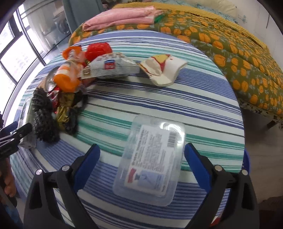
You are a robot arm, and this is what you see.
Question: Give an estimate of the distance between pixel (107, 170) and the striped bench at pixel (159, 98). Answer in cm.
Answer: 12.7 centimetres

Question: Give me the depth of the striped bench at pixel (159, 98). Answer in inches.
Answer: 6.5 inches

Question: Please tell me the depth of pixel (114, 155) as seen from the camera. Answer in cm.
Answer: 13.0 centimetres

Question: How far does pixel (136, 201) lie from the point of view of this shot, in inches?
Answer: 4.0 inches

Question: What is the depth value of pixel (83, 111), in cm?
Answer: 16.4 centimetres

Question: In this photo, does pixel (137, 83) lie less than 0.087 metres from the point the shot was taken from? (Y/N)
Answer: N

